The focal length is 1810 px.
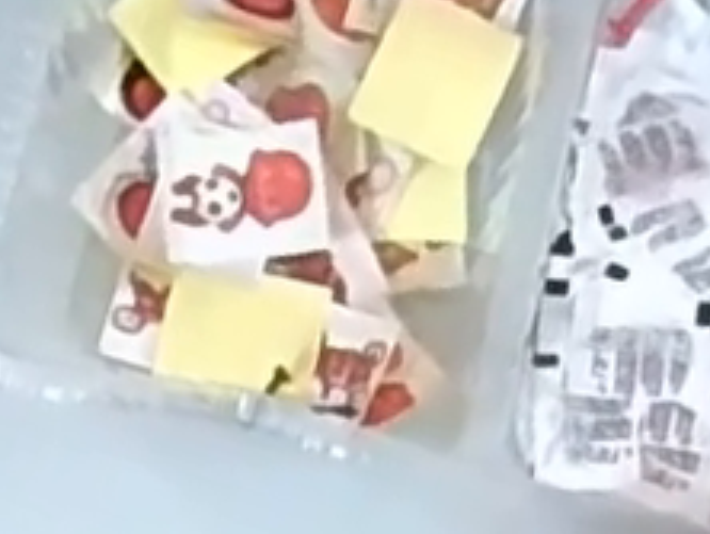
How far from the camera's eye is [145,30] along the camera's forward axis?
42.7cm

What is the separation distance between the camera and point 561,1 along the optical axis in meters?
0.43

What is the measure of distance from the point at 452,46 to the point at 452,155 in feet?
0.08

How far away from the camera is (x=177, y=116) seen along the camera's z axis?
423 mm

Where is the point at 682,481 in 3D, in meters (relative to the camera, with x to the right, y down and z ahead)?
(0.074, 0.048, 0.412)

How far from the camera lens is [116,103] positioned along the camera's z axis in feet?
1.40

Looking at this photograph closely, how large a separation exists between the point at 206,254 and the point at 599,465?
10.2 cm

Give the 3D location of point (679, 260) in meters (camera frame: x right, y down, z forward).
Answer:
(0.075, -0.001, 0.424)

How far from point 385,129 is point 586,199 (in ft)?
0.17

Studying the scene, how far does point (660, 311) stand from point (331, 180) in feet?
0.27

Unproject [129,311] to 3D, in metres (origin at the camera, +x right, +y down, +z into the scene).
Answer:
(-0.053, 0.010, 0.423)

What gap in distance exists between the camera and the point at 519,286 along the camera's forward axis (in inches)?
16.91

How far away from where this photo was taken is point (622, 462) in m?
0.42

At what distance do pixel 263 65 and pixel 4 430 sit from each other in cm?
10.7

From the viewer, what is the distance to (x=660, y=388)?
418mm

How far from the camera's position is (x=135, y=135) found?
42.8 cm

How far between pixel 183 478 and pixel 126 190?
69mm

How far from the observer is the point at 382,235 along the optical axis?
0.43 meters
